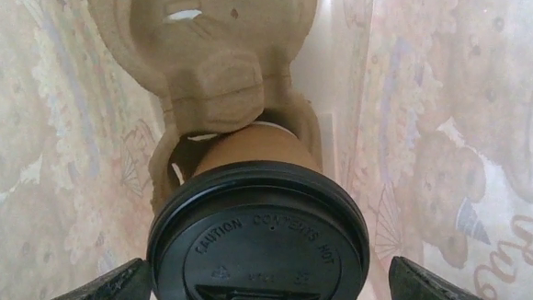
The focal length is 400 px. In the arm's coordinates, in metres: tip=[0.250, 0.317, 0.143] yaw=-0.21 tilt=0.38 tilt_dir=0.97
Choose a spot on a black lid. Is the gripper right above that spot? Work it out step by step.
Black lid: pixel (257, 254)
Going straight down, the gripper lands at: (270, 265)
Error right in the picture ≈ -0.005 m
Error up in the picture ≈ 0.008 m
Picture right, in the arm's axes = (cos(yaw), sin(yaw)) = (cos(-0.21), sin(-0.21)) = (0.978, -0.208)
Picture up, in the arm's axes = (-sin(yaw), cos(yaw)) = (0.208, 0.978)
Move = error right × picture right + error up × picture up = -0.005 × (0.978, -0.208) + 0.008 × (0.208, 0.978) = (-0.003, 0.009) m
New position = tip + move = (0.250, 0.317) + (-0.003, 0.009) = (0.247, 0.326) m
Length of the move = √((-0.003)² + 0.009²) = 0.009 m
Lined up (within 0.02 m)? 0.009 < 0.02, so yes
